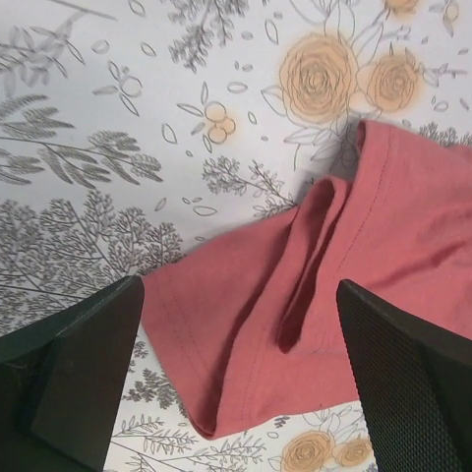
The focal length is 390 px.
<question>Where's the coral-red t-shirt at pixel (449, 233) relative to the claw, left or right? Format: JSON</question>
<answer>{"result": "right"}</answer>
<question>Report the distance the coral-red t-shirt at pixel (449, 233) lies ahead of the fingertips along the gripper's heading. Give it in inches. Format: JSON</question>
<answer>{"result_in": 2.3}</answer>
